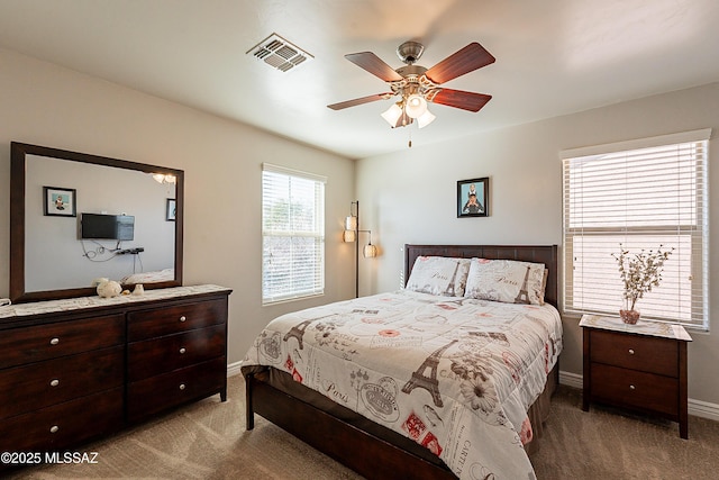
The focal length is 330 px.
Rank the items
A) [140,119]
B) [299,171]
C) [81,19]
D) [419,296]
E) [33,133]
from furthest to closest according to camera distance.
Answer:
[299,171], [419,296], [140,119], [33,133], [81,19]

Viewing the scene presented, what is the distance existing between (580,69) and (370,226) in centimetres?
299

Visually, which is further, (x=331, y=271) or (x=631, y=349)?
(x=331, y=271)

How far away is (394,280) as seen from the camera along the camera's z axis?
4.48 meters

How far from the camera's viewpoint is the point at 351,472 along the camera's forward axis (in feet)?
6.37

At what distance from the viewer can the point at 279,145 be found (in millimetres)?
3848

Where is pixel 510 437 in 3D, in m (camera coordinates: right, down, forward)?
(0.61, 0.80, 1.32)

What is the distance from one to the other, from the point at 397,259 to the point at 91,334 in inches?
129

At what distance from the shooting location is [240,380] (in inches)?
129

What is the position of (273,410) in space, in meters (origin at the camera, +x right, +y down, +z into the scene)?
(-0.59, 1.17, 2.25)

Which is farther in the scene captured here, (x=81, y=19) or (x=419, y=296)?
(x=419, y=296)

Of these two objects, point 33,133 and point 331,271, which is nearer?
point 33,133

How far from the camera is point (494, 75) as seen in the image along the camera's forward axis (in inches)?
95.9

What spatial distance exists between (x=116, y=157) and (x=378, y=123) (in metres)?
2.34

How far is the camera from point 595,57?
2.19 meters

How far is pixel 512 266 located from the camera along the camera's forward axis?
322 cm

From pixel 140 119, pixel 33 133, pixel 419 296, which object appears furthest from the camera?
pixel 419 296

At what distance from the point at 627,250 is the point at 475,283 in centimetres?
131

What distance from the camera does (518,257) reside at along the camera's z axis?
11.2 feet

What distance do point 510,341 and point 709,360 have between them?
6.37 ft

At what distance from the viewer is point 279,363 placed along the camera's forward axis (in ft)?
7.28

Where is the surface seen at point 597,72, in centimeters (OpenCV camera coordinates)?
(173, -122, 238)

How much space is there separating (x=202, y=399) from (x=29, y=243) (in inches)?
67.2
